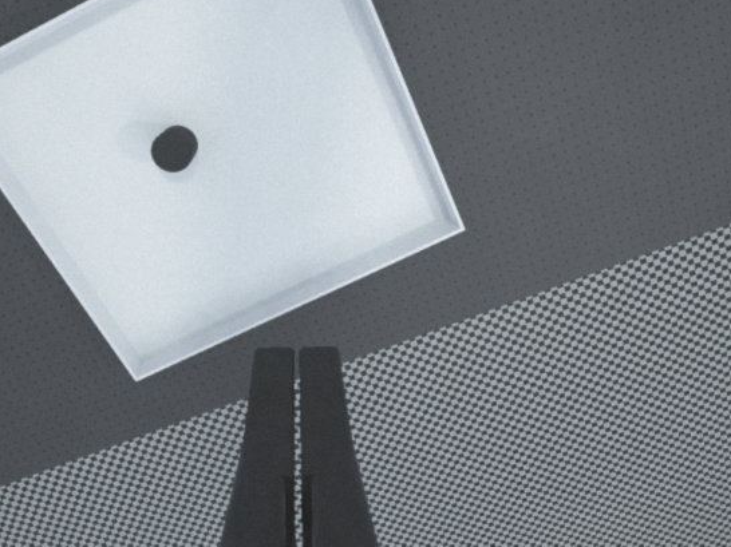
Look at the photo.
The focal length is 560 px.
What lateral offset separates the cap from the gripper's fingertips?
76 mm left
From the wrist camera, does the tray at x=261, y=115 show up left or right of the gripper?
left
How far past the fingertips, in the pointing direction, is the cap?
around 250 mm
